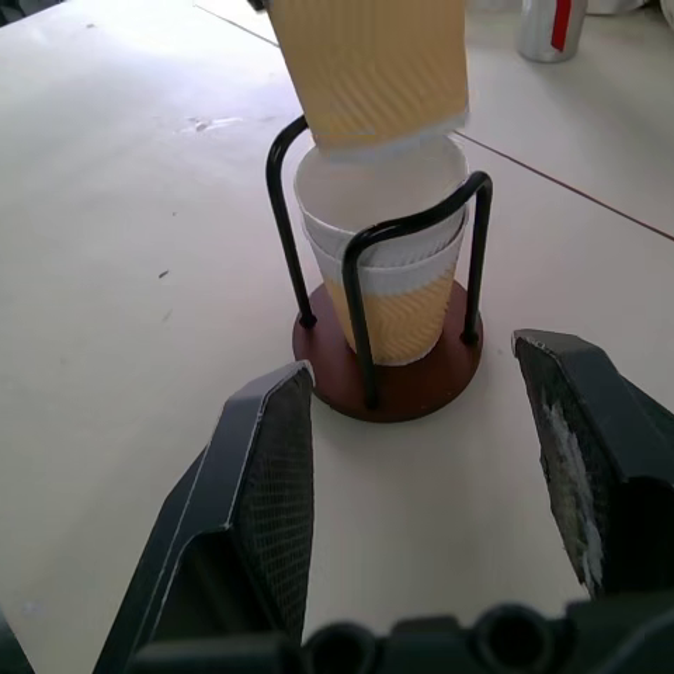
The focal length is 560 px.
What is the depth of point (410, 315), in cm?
23.5
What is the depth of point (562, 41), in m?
0.449
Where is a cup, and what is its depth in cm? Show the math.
Location: (377, 66)
Endpoints: (292, 79), (466, 79)
Size in pixels = 466 - 292 = 174 px
Physical size: about 5.2 cm
Distance = focal length * physical size / size in pixels = 560 * 5.2 / 174 = 16.7 cm
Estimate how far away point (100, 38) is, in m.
0.514
